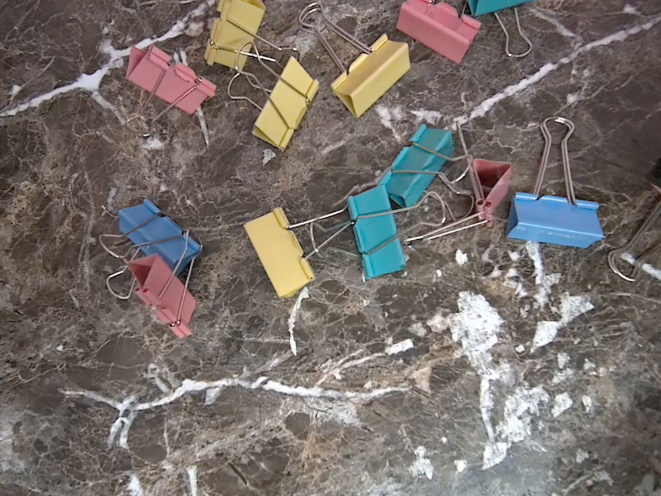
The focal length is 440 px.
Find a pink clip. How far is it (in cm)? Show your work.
Position in the image: (429, 22)
Endpoints: (402, 5), (470, 43)
Size in the image = √((470 − 402)² + (43 − 5)²) = 78 px
Physical size ≈ 5.1 cm
Depth = focal length × physical size / size in the image = 440 × 5.1 / 78 = 28.8 cm
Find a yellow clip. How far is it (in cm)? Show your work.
Position in the image: (275, 242)
Endpoints: (262, 216), (298, 290)
Size in the image = √((298 − 262)² + (290 − 216)²) = 82 px
Physical size ≈ 5.0 cm
Depth = focal length × physical size / size in the image = 440 × 5.0 / 82 = 26.8 cm
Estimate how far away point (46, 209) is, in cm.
31.7
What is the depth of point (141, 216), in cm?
29.5
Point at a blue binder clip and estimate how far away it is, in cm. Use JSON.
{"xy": [547, 220], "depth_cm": 27.3}
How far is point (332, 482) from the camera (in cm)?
28.2
